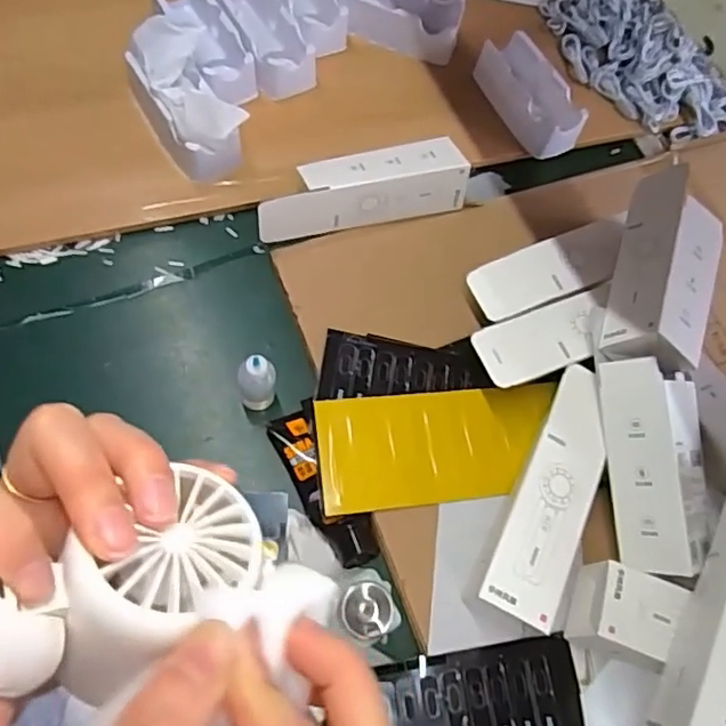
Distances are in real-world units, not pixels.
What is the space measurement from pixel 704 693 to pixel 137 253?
0.65 metres

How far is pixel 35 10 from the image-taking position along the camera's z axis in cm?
77.0

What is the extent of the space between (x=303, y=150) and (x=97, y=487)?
0.64m

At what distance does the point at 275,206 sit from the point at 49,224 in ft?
0.79

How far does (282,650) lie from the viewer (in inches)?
7.30

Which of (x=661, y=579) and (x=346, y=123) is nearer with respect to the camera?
(x=661, y=579)

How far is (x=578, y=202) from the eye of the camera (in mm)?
808

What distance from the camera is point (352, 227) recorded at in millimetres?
731

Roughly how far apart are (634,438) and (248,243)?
445mm

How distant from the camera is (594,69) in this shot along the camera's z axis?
89.7 cm

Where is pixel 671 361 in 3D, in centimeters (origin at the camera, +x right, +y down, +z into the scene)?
(27.9, -0.2, 58.4)

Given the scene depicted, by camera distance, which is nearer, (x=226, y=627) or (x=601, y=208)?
(x=226, y=627)

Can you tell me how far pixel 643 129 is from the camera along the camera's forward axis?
87.3cm

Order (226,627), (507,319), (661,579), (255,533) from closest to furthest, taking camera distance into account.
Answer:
(226,627) → (255,533) → (661,579) → (507,319)

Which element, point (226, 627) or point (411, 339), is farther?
point (411, 339)

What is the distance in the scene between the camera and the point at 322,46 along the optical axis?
0.84m

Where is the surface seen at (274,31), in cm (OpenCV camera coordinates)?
(-11.3, -42.4, 82.0)

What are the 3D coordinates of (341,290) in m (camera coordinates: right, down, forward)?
(-0.022, -0.077, 0.692)

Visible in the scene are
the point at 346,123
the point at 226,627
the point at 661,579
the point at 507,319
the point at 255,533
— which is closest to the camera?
the point at 226,627

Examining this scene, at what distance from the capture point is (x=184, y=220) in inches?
28.68

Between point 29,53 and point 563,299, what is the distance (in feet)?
2.19

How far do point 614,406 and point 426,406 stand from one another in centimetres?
17.7

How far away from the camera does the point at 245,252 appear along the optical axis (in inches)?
28.54
